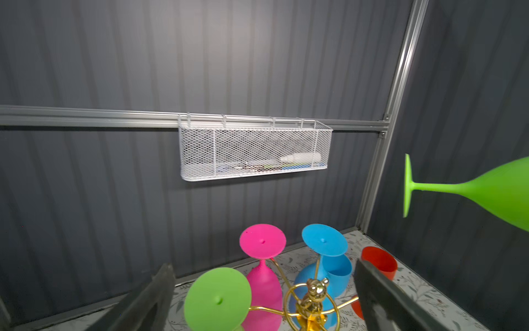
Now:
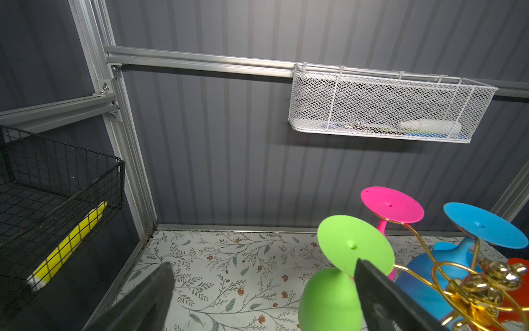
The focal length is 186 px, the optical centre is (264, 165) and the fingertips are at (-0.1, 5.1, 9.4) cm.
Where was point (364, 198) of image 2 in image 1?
[242, 241]
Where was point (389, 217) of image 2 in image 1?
[258, 256]
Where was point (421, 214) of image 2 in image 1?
[283, 245]
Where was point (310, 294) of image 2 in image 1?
out of view
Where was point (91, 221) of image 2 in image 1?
out of view
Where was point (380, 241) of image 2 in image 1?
[242, 288]
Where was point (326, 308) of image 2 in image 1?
out of view
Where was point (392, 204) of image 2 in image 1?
[265, 240]
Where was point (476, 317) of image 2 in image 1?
[310, 328]
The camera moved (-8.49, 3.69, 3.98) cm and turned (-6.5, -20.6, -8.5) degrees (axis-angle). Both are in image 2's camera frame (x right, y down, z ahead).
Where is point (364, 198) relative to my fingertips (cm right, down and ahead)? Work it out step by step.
In image 1: (242, 241)
Lens distortion: small
Without the rotation = (242, 241) rotated by (6.5, 20.6, 8.5) degrees = (300, 219)
Parallax in x = 300 - 364 = -64 px
Pixels from centre = 300 - 264 = 36 px
Depth = (focal length * move right - pixels from centre * move ahead) / parallax = (186 * (-8.49) - 36 * 3.98) / (-64) = (-1579.14 - 143.28) / (-64) = -1722.42 / (-64) = 26.9 cm
Right of the camera: about 14.5 cm
Down from the camera: about 4.5 cm
Offset = (right, down, depth) - fingertips = (14.5, 4.5, 26.9) - (-0.1, 5.1, 9.4) = (14.6, -0.6, 17.5) cm
Between the fingers? no
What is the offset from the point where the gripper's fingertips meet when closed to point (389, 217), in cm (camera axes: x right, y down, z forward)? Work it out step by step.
In image 1: (258, 256)
Lens distortion: small
Without the rotation = (258, 256) rotated by (6.5, 20.6, 8.5) degrees = (313, 237)
Parallax in x = 313 - 389 = -76 px
Pixels from centre = 313 - 264 = 49 px
Depth = (focal length * move right - pixels from centre * move ahead) / parallax = (186 * (-8.49) - 49 * 3.98) / (-76) = (-1579.14 - 195.02) / (-76) = -1774.16 / (-76) = 23.3 cm
Right of the camera: about 15.7 cm
Down from the camera: about 6.1 cm
Offset = (right, down, depth) - fingertips = (15.7, 6.1, 23.3) - (-0.1, 5.1, 9.4) = (15.8, 1.0, 13.9) cm
Between the fingers? no
